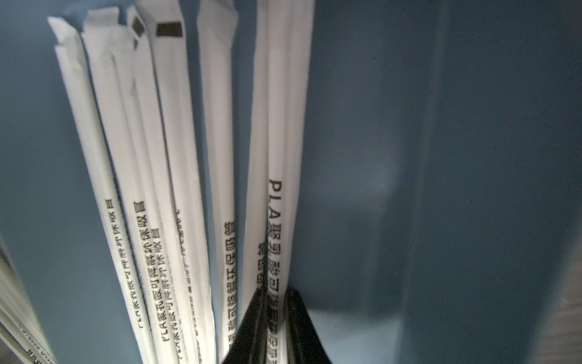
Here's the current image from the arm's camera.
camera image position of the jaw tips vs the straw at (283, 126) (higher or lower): lower
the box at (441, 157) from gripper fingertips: 82 millimetres
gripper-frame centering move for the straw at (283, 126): 1 millimetre to the left, then 73 millimetres up
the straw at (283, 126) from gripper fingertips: 73 millimetres
